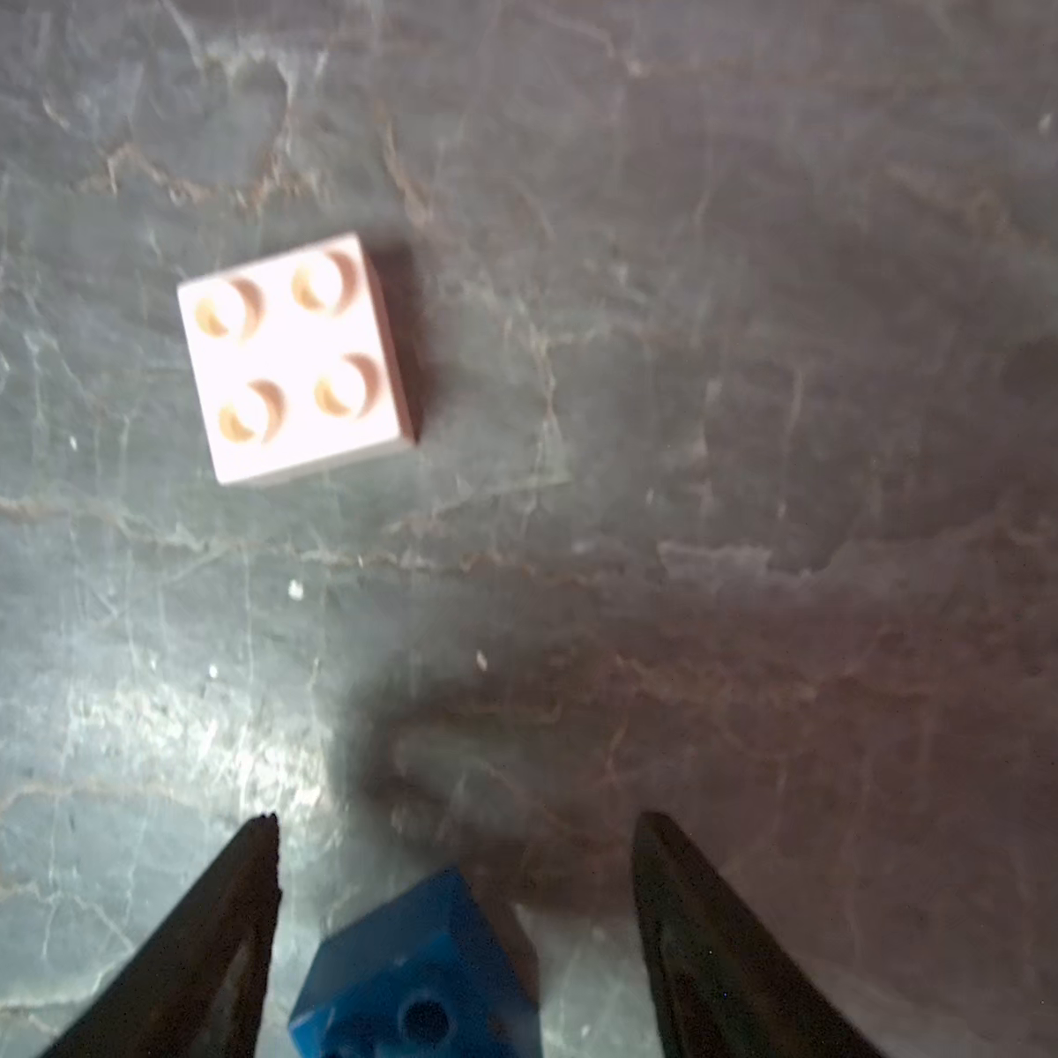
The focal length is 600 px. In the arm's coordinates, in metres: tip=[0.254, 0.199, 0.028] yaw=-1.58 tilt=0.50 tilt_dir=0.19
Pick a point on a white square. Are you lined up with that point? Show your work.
White square: pixel (285, 321)
Where the gripper would land: (462, 800)
Offset right in the picture ~ -0.028 m
Offset up in the picture ~ 0.081 m
Picture right, in the arm's axes = (cos(yaw), sin(yaw)) = (cos(-1.58), sin(-1.58)) = (-0.009, -1.000)
Picture up, in the arm's axes = (-sin(yaw), cos(yaw)) = (1.000, -0.009)
Move = offset right * picture right + offset up * picture up = -0.028 * (-0.009, -1.000) + 0.081 * (1.000, -0.009) = (0.081, 0.027) m
Goal = tip + move = (0.254, 0.199) + (0.081, 0.027) = (0.335, 0.226) m
Distance to move = sqrt(0.081**2 + 0.027**2) = 0.085 m
Lined up (within 0.02 m)? 0.085 >= 0.02, so no
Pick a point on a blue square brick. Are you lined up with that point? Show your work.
Blue square brick: pixel (414, 986)
Where the gripper would land: (462, 800)
Offset right in the picture ~ -0.006 m
Offset up in the picture ~ -0.020 m
Picture right, in the arm's axes = (cos(yaw), sin(yaw)) = (cos(-1.58), sin(-1.58)) = (-0.009, -1.000)
Picture up, in the arm's axes = (-sin(yaw), cos(yaw)) = (1.000, -0.009)
Move = offset right * picture right + offset up * picture up = -0.006 * (-0.009, -1.000) + (-0.020) * (1.000, -0.009) = (-0.020, 0.006) m
Goal = tip + move = (0.254, 0.199) + (-0.020, 0.006) = (0.234, 0.205) m
Distance to move = sqrt((-0.020)**2 + 0.006**2) = 0.021 m
Lined up (within 0.02 m)? 0.021 >= 0.02, so no
